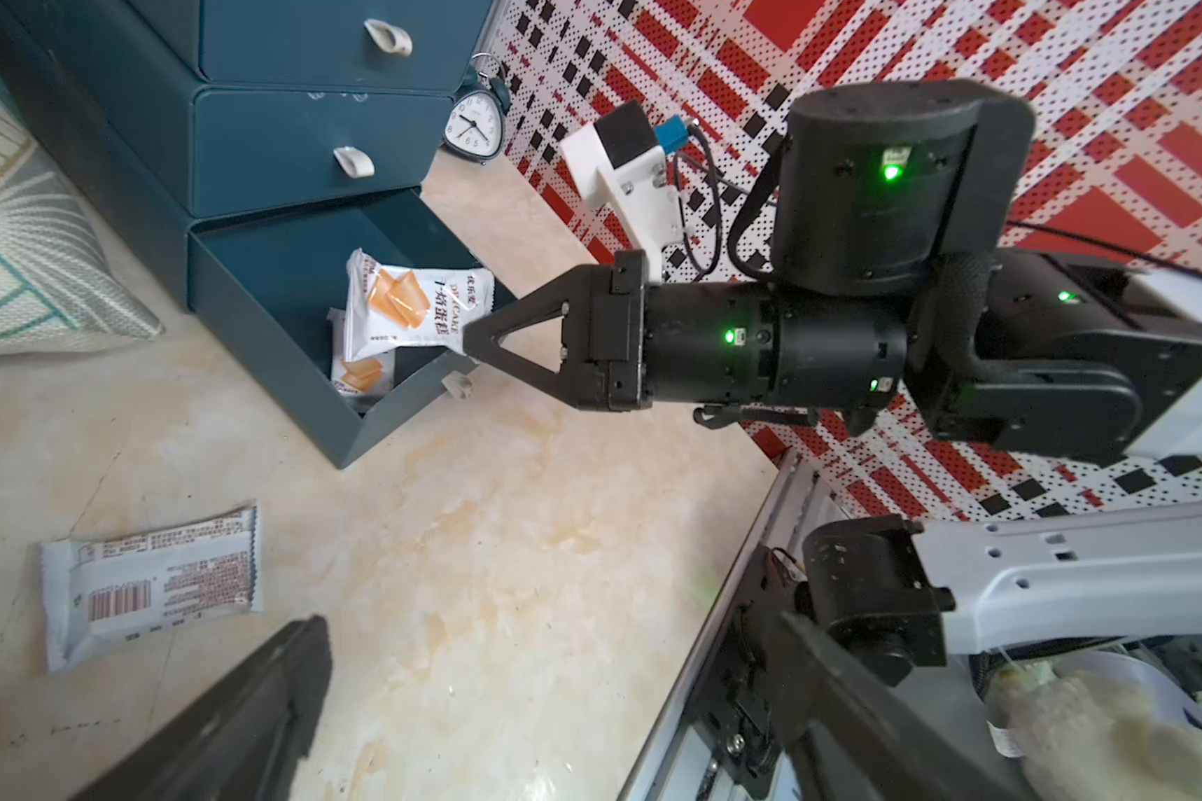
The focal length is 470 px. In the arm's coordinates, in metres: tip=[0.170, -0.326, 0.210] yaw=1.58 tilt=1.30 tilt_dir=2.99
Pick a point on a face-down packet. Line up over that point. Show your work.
Face-down packet: pixel (155, 587)
Spot straight below the gripper: (326, 780)
Gap right in the picture ≈ -0.096 m
Gap up in the picture ≈ 0.058 m
Picture right, in the arm's axes = (cos(yaw), sin(yaw)) = (cos(1.58), sin(1.58)) = (-0.009, 1.000)
Picture up, in the arm's axes = (-sin(yaw), cos(yaw)) = (-1.000, -0.009)
Move = gap right × picture right + gap up × picture up = -0.096 × (-0.009, 1.000) + 0.058 × (-1.000, -0.009) = (-0.057, -0.097) m
Target = tip + move = (0.170, -0.326) + (-0.057, -0.097) = (0.113, -0.423) m
Length of the move = √((-0.057)² + (-0.097)²) = 0.113 m
Lined up to begin with (within 0.02 m)? 0.113 ≥ 0.02, so no
